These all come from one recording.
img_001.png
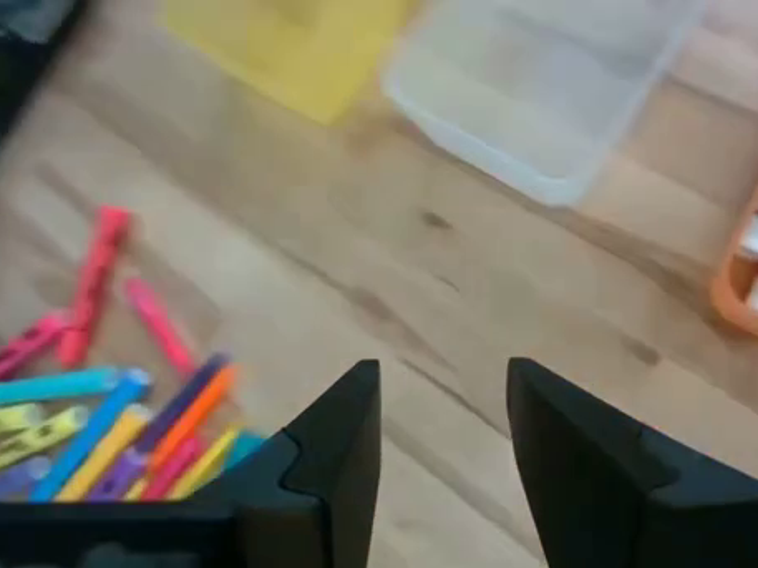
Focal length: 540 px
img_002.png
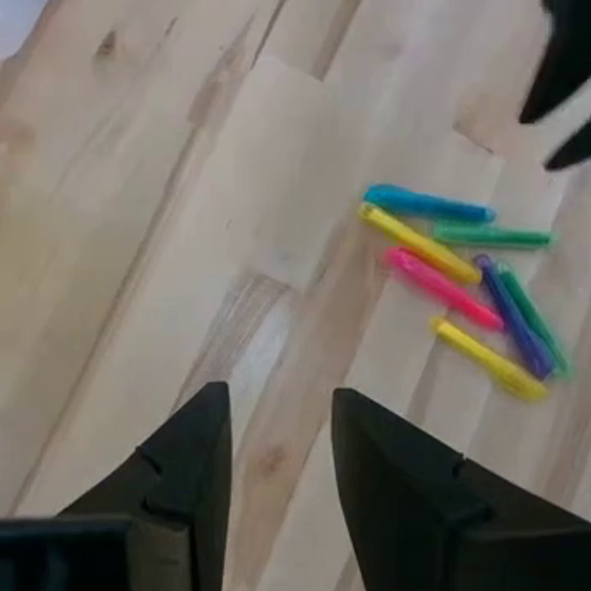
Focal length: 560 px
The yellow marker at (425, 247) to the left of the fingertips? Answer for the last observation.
nope
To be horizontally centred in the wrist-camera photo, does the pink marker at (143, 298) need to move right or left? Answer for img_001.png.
right
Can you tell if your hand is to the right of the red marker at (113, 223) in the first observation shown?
yep
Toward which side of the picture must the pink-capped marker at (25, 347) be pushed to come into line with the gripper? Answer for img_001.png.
right
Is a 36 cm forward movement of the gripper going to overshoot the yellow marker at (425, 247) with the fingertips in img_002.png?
yep
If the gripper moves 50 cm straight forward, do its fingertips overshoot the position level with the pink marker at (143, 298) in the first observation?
yep
